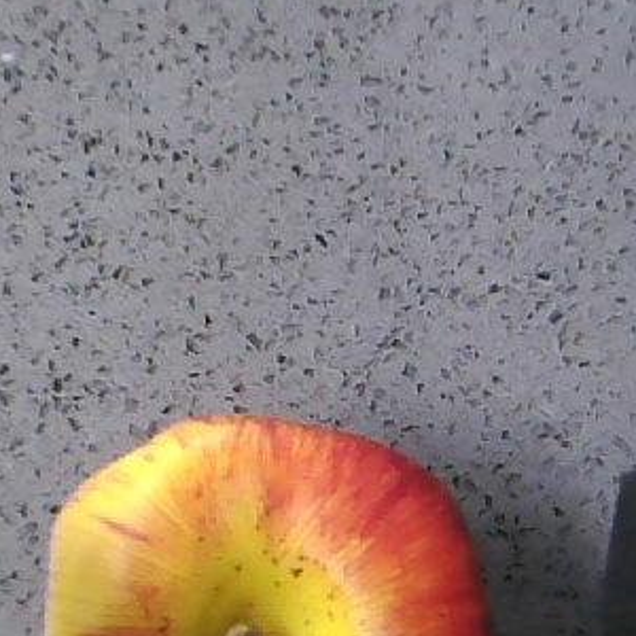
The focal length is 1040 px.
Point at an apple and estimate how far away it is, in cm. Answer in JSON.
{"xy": [266, 630], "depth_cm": 13.6}
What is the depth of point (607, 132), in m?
0.229
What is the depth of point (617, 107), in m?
0.231
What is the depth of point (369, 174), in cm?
22.3
